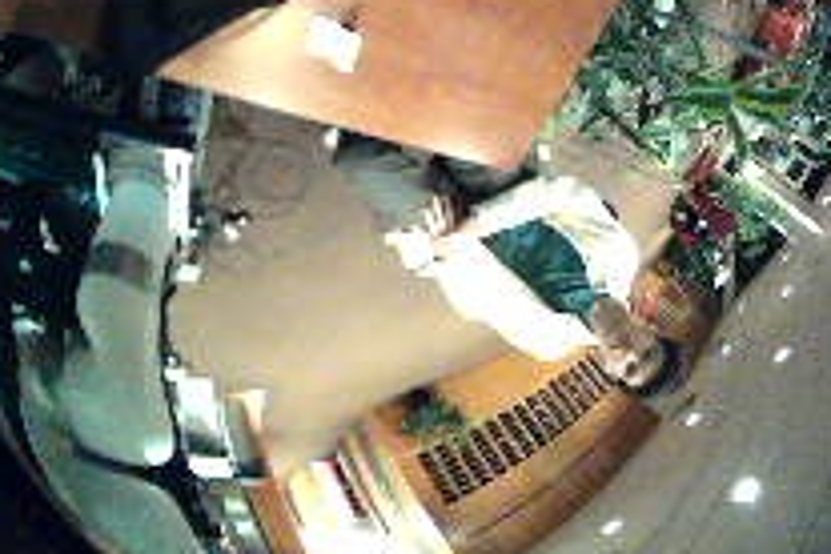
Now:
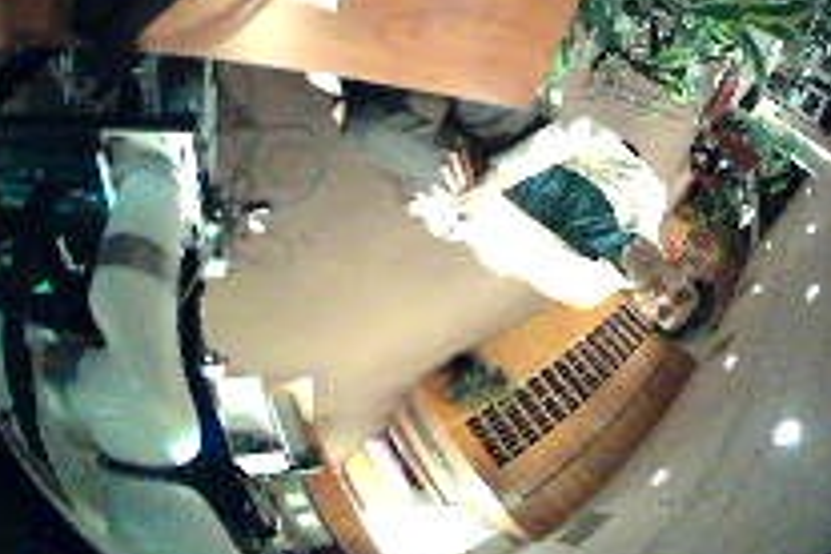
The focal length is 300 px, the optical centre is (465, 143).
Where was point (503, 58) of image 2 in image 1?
[498, 123]
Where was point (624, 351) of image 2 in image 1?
[585, 402]
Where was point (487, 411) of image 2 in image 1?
[440, 447]
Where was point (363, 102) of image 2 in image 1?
[357, 140]
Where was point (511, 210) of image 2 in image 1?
[487, 258]
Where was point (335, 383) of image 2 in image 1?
[288, 400]
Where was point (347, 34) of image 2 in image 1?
[355, 91]
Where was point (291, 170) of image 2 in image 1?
[273, 184]
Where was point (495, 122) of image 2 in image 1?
[481, 171]
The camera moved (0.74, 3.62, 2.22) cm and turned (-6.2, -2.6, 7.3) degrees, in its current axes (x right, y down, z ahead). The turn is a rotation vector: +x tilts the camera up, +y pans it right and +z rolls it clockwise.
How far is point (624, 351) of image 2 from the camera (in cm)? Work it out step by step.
In image 1: (585, 402)
Lens distortion: too large to triangulate
Depth by eye ≈ 403.8 cm
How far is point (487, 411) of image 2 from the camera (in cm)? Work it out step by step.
In image 1: (440, 447)
Lens distortion: too large to triangulate
Depth by eye ≈ 330.0 cm
